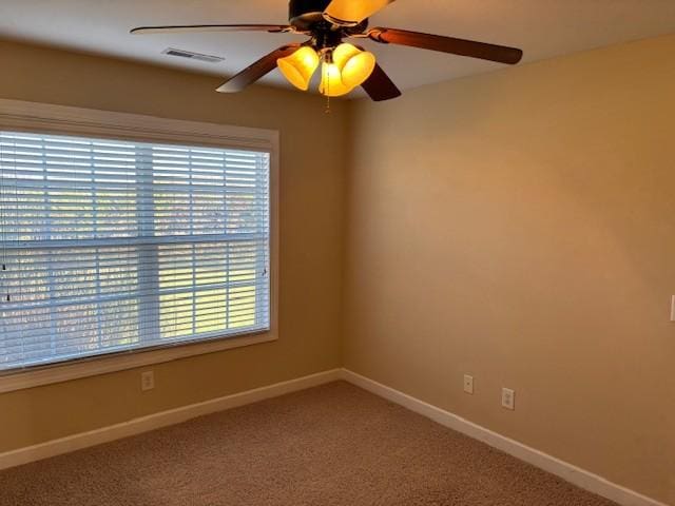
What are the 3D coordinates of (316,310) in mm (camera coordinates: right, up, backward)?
(-162, -453, -3920)

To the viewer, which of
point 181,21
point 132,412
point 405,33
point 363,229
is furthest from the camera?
point 363,229

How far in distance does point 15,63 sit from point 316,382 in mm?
2871

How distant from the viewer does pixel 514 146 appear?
9.30 ft

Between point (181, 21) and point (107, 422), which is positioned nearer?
point (181, 21)

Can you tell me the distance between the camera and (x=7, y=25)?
7.52ft

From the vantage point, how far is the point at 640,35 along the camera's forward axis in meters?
2.24

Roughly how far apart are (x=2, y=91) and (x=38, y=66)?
0.22 meters

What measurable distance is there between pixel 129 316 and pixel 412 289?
1.86 m

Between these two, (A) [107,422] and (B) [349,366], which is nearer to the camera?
(A) [107,422]

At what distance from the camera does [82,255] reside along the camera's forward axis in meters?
2.84

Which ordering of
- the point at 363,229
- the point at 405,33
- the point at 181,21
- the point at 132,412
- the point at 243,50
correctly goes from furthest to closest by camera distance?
the point at 363,229
the point at 132,412
the point at 243,50
the point at 181,21
the point at 405,33

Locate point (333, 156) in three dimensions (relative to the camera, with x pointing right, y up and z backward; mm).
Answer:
(-29, 751, -3873)

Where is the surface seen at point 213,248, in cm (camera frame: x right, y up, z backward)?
(-83, 3, -335)

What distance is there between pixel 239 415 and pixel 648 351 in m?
2.46

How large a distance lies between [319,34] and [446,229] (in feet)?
5.97

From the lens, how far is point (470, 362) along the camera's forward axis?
124 inches

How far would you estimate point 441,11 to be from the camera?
201 centimetres

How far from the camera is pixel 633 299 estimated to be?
2.39 metres

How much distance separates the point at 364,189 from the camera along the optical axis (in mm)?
3807

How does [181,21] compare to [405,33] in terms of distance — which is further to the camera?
[181,21]

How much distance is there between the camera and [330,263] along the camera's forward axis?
3.96 metres

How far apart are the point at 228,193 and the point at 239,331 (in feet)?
3.19
